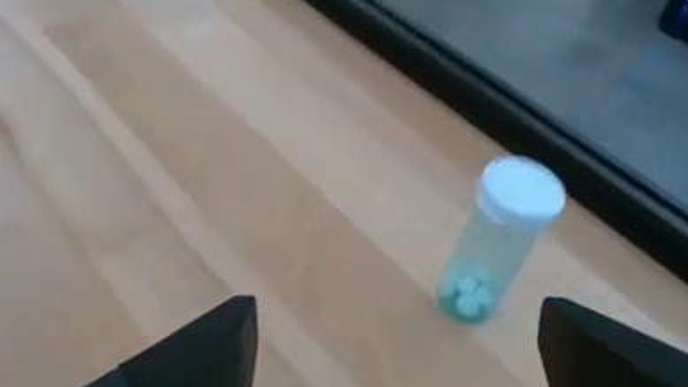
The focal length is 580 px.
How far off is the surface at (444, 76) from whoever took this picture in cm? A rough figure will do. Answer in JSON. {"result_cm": 31}
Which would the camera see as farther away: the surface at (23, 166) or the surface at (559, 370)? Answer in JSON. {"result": "surface at (23, 166)"}
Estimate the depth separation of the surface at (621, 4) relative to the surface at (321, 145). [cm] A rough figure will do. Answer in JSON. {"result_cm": 241}
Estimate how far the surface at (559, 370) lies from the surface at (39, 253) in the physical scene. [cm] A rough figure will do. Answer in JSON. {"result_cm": 19}
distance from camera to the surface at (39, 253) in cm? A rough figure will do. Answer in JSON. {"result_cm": 21}
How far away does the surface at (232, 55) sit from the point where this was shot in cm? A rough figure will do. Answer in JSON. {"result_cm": 32}
